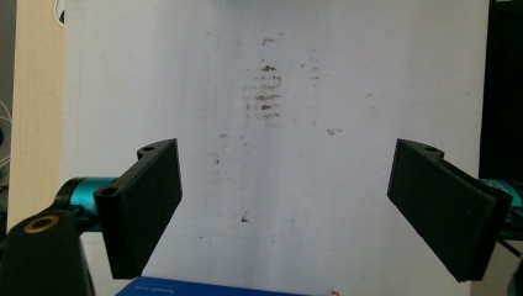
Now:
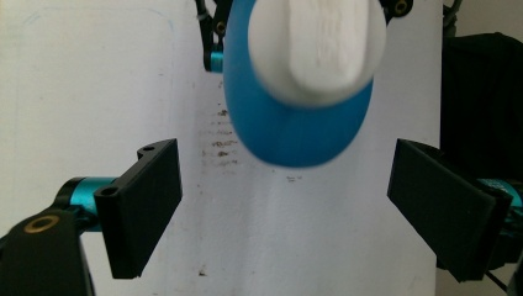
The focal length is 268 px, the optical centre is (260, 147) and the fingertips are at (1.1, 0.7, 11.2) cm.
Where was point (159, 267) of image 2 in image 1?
[205, 212]
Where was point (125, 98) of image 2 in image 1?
[175, 56]
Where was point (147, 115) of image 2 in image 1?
[195, 71]
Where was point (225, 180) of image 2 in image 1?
[267, 132]
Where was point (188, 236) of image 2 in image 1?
[232, 184]
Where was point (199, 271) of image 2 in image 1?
[241, 218]
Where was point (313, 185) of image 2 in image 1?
[353, 138]
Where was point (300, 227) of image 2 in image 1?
[339, 178]
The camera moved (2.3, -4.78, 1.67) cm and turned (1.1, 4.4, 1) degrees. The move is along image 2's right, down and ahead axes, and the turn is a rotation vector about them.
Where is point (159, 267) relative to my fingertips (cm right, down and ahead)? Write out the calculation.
Same point in image 1: (205, 212)
Lens distortion: small
Without the rotation = (205, 212) rotated by (-1.1, -4.4, -1) degrees = (184, 220)
Parallax in y = 220 - 267 = -47 px
Pixels from centre = 220 - 147 = 73 px
Depth = (focal length * move down - pixels from centre * move ahead) / parallax = (268 * (-4.78) - 73 * 1.67) / (-47) = (-1281.04 - 121.91) / (-47) = -1402.95 / (-47) = 29.9 cm
Right of the camera ~ -11.3 cm
Down from the camera ~ 13.5 cm
From the fingertips = (right, down, depth) - fingertips = (-11.3, 13.5, 29.9) - (1.1, 0.7, 11.2) = (-12.4, 12.8, 18.7) cm
Would closing now pinch that exact spot? no
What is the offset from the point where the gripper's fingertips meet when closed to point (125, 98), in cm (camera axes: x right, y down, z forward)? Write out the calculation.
Same point in image 1: (175, 56)
Lens distortion: small
Without the rotation = (175, 56) rotated by (-1.1, -4.4, -1) degrees = (151, 61)
Parallax in y = 61 - 98 = -37 px
Pixels from centre = 61 - 147 = -86 px
Depth = (focal length * move down - pixels from centre * move ahead) / parallax = (268 * (-4.78) - (-86) * 1.67) / (-37) = (-1281.04 - (-143.62)) / (-37) = -1137.42 / (-37) = 30.7 cm
Right of the camera = (x - centre x) * depth / focal length = (125 - 260) * 30.7 / 268 = -15.5 cm
Down from the camera = (y - centre y) * depth / focal length = (98 - 147) * 30.7 / 268 = -5.6 cm
From the fingertips = (right, down, depth) - fingertips = (-15.5, -5.6, 30.7) - (1.1, 0.7, 11.2) = (-16.6, -6.3, 19.5) cm
Would closing now pinch that exact spot? no
